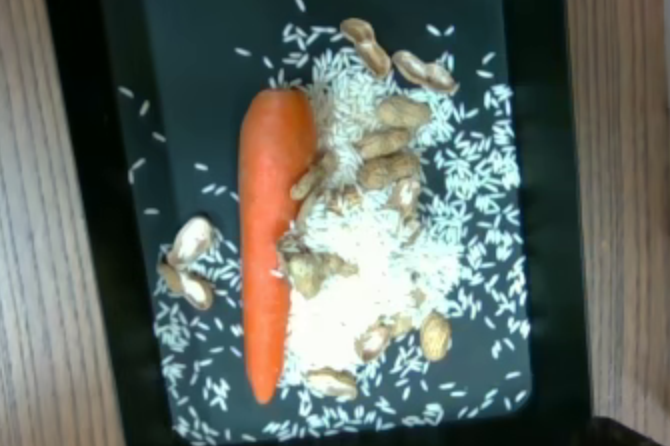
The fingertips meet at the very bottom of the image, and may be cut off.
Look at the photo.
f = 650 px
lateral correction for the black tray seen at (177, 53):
left: 3.6 centimetres
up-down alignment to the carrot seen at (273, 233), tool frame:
down: 5.0 centimetres
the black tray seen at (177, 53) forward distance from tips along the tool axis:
20.8 centimetres
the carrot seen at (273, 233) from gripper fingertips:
16.8 centimetres
